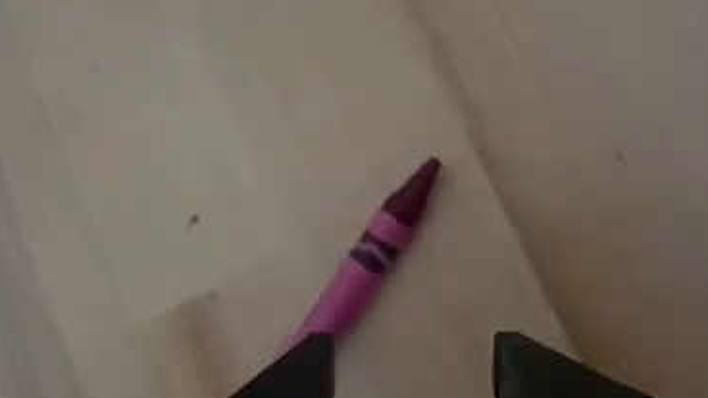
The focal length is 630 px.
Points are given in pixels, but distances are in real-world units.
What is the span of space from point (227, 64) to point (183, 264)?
0.049m

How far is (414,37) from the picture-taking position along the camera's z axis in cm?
13.9

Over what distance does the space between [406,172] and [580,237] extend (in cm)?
3.9

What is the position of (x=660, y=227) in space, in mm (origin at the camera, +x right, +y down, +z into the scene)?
(60, 6, 119)

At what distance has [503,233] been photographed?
0.129m

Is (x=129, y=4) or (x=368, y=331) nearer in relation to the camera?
(x=368, y=331)

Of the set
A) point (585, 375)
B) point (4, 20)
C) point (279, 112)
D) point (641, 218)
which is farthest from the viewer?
point (4, 20)

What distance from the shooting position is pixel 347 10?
145mm

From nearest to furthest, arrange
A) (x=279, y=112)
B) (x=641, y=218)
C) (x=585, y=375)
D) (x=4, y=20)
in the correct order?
1. (x=585, y=375)
2. (x=641, y=218)
3. (x=279, y=112)
4. (x=4, y=20)

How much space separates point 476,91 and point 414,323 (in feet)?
0.168

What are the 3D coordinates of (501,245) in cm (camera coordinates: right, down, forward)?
(3.1, 1.0, 12.9)

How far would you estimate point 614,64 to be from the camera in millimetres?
125

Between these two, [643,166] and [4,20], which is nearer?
[643,166]

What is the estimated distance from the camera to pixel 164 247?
155 millimetres

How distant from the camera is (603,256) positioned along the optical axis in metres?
0.122

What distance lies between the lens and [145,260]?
0.156 m

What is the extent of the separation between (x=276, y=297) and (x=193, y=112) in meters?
0.050

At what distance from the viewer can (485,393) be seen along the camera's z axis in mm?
126

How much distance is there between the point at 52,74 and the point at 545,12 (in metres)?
0.126

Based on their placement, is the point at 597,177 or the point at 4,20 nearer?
the point at 597,177

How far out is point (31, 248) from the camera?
168 millimetres

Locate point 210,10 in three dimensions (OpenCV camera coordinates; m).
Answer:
(-0.035, -0.045, 0.157)

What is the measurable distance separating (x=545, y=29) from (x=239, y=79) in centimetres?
7.0
